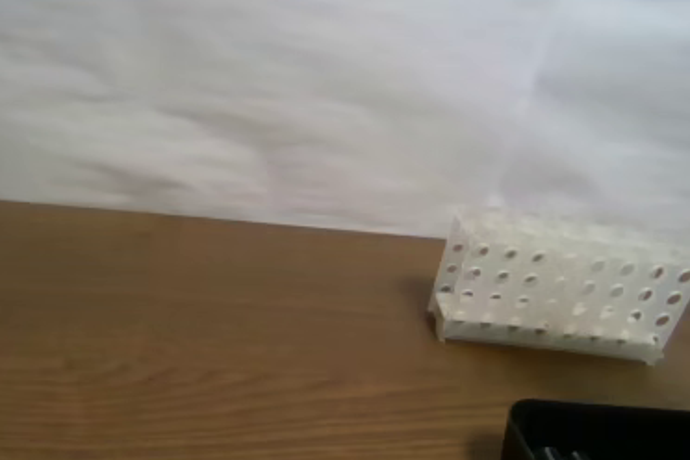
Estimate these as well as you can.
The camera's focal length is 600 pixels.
Is the width of the white perforated plastic rack above 20 cm? Answer in JSON.
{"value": false}
Length of the white perforated plastic rack (longest side) in cm? No need to be exact. Answer in JSON.
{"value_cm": 19}
